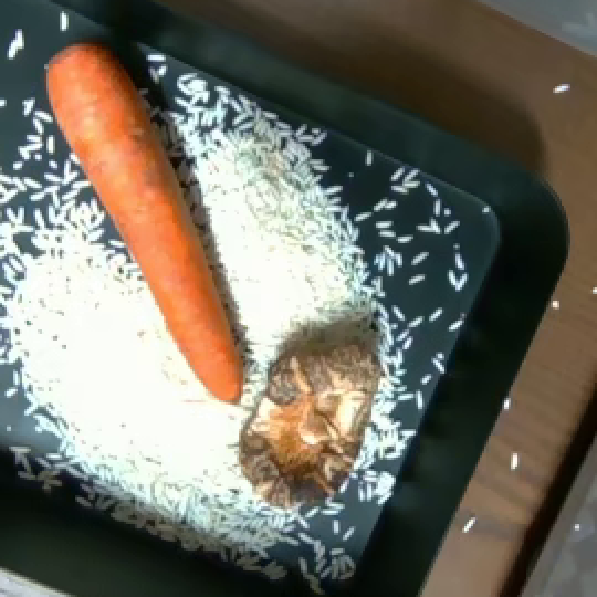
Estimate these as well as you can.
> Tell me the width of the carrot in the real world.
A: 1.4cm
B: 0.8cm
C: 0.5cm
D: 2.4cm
D
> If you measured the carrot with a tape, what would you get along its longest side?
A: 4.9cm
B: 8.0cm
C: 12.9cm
C
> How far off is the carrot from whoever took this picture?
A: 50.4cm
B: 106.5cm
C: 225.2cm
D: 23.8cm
D
